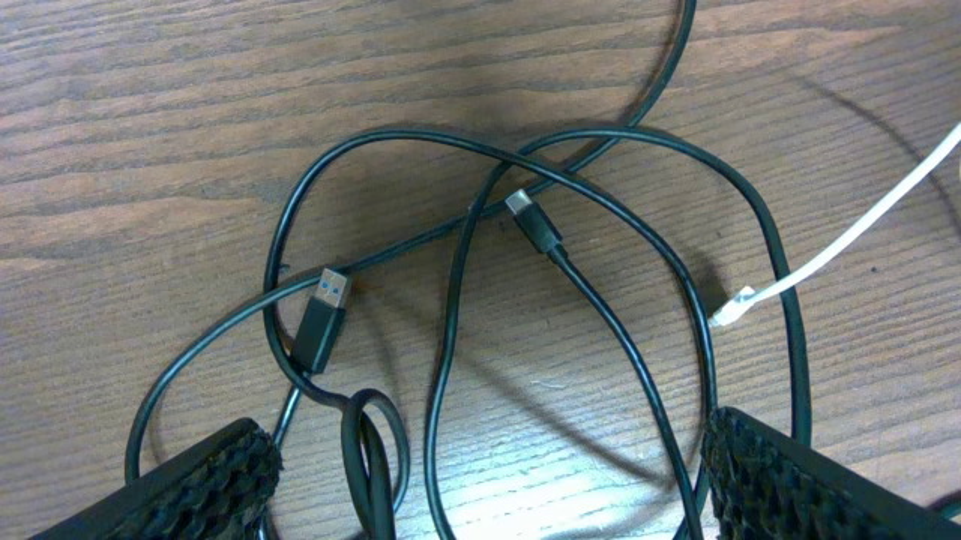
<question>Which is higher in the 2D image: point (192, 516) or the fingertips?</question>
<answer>The fingertips.</answer>
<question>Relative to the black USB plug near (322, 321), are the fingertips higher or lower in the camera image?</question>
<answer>Lower.</answer>
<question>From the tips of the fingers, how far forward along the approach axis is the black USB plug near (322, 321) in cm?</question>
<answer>Roughly 8.4 cm.</answer>
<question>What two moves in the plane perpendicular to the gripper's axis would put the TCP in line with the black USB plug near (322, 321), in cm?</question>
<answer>6.0 cm to the left, 2.5 cm down.</answer>
